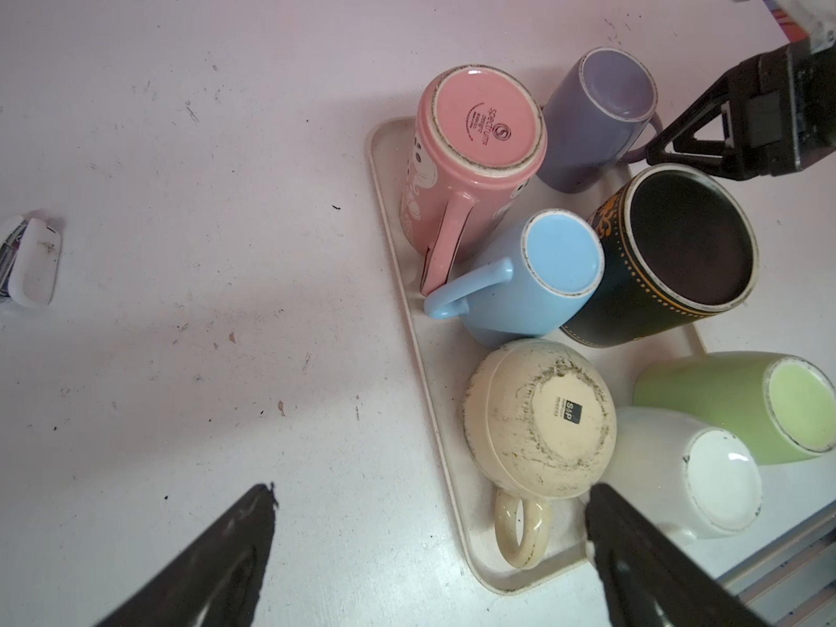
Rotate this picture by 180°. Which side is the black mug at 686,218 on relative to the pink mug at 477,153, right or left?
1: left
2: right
1: left
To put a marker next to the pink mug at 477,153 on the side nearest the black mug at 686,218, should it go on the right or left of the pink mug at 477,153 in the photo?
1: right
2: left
1: right
